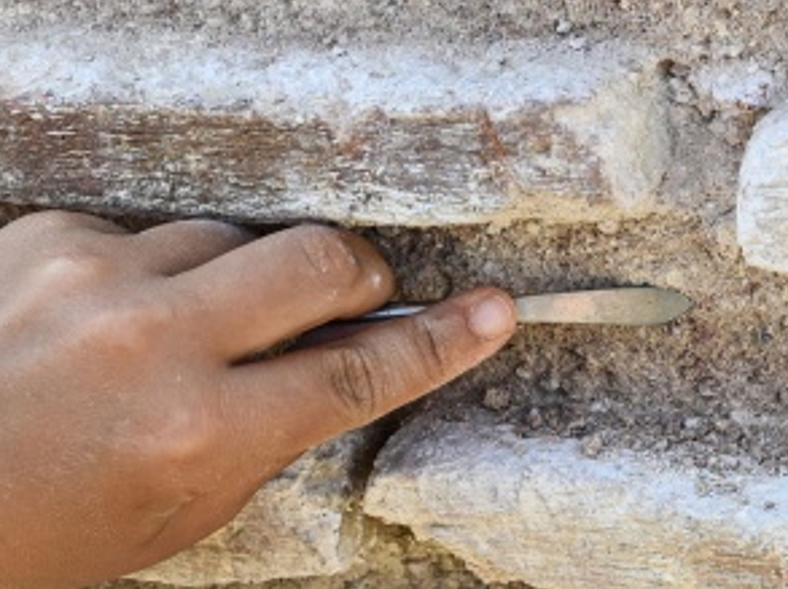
What is the Euclidean distance between the thin metal spatula @ (579,307) and point (644,517)? Use a full sentence. Point (644,517) lies at a distance from the thin metal spatula @ (579,307) of about 48 millimetres.
What is the Euclidean distance between point (4,57) and point (22,103)? Use a full sentence. Point (22,103) lies at a distance from point (4,57) of about 12 millimetres.
Is the camera more than 400 millimetres away from point (4,57)? (yes/no) Yes
Give me the range from the camera to the thin metal spatula @ (579,307). Use a full sentence. From where the picture was taken, the thin metal spatula @ (579,307) is about 800 millimetres away.
Point (22,103): less than 1600 millimetres from camera? (yes/no) Yes
What's the range from the camera to point (762,205)? Tell me briefly. In camera coordinates, point (762,205) has a depth of 770 millimetres.
How far does point (644,517) lie from the point of view of this shot? Tell me briefly. The camera's distance to point (644,517) comes out to 794 millimetres.
